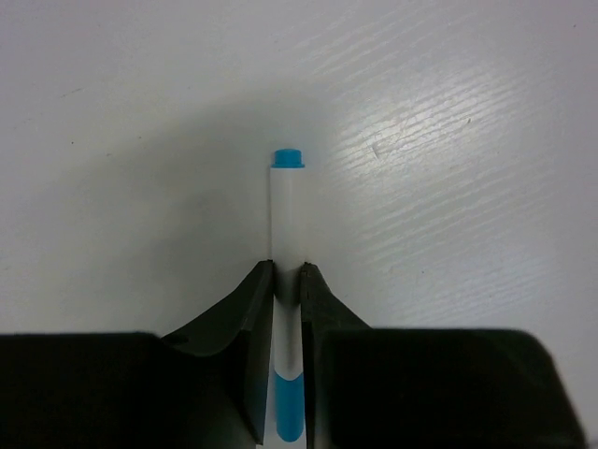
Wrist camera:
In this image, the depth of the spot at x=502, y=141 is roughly 0.138 meters.
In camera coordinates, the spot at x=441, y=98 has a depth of 0.136 meters.
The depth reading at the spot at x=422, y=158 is 0.140 meters.
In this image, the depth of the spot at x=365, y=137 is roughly 0.139 meters.
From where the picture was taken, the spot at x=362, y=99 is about 0.136 meters away.
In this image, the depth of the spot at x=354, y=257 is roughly 0.147 meters.
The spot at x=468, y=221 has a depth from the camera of 0.144 meters.
